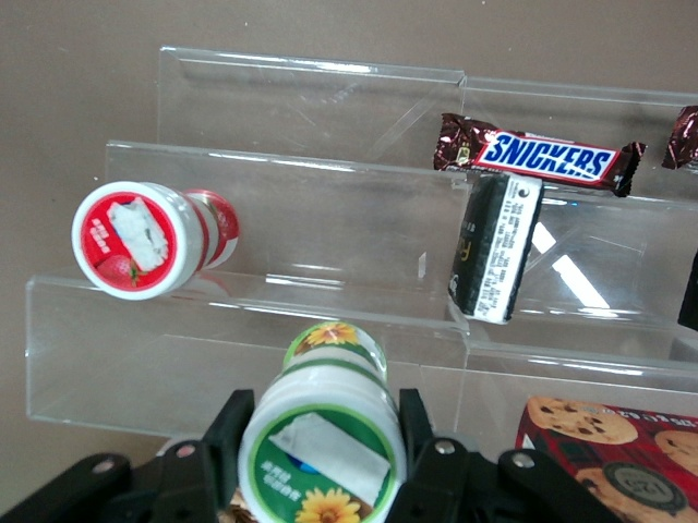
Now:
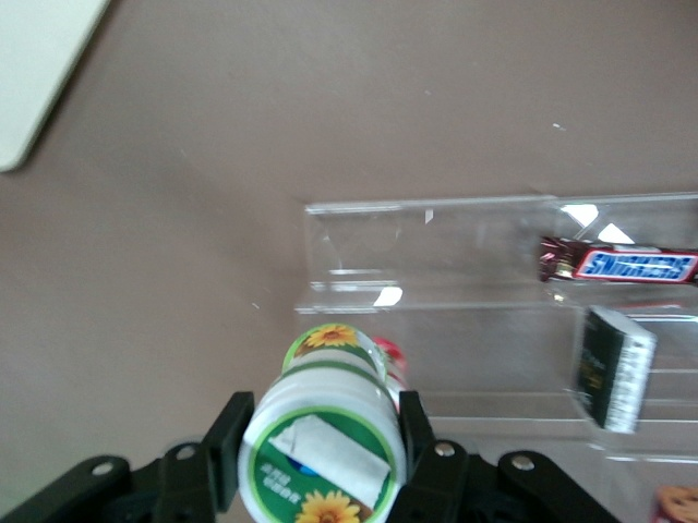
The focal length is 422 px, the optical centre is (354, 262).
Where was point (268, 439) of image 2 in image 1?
moved
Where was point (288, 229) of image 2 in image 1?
[140, 76]
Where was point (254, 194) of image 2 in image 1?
[102, 23]
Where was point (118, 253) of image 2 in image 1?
out of view
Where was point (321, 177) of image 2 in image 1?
[189, 14]
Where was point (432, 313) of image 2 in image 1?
[305, 207]
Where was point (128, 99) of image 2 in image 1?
out of view
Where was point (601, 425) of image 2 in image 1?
[470, 311]
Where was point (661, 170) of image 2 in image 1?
[590, 66]
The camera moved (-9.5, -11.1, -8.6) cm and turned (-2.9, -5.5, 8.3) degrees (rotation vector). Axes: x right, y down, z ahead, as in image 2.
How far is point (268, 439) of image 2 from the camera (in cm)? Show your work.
In image 1: it moved, so can't triangulate
Estimated depth ~ 12.7 cm
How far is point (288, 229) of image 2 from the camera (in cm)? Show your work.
In image 1: (140, 76)
Lens distortion: small
Without the rotation = (140, 76) rotated by (2.9, 5.5, -8.3) degrees = (160, 89)
Parallax in y = 89 - 229 = -140 px
Pixels from centre = 89 - 262 = -173 px
Depth = (focal length * move down - pixels from centre * move ahead) / parallax = (422 * (-11.1) - (-173) * (-8.6)) / (-140) = (-4684.2 - 1487.8) / (-140) = -6172 / (-140) = 44.1 cm
